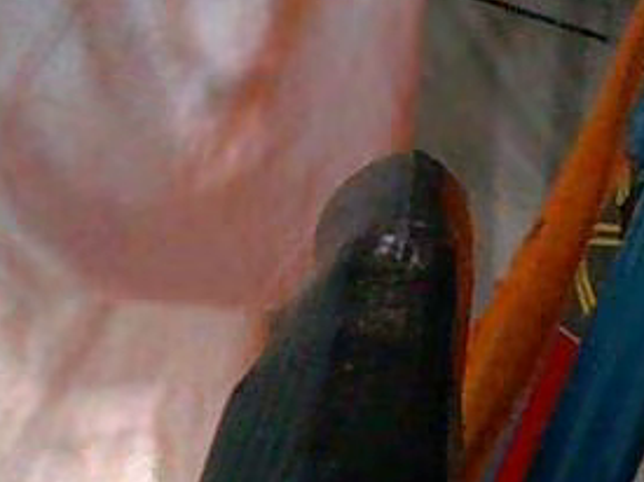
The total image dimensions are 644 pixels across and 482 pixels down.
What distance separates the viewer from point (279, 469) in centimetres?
6.2

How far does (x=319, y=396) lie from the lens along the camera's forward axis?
0.212 feet

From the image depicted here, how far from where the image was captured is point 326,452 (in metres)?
0.062

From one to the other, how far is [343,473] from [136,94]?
0.216m

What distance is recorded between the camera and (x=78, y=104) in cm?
25.8

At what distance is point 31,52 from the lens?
241mm

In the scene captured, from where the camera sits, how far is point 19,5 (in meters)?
0.230

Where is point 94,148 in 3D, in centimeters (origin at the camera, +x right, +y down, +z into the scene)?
(-6.1, -2.6, 27.1)

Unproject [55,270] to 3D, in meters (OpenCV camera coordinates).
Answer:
(-0.080, 0.008, 0.306)

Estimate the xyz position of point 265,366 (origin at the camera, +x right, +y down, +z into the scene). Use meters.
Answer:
(-0.004, 0.009, 0.070)

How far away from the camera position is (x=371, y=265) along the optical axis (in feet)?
0.234

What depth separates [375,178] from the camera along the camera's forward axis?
0.261 feet

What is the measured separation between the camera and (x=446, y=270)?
0.071m
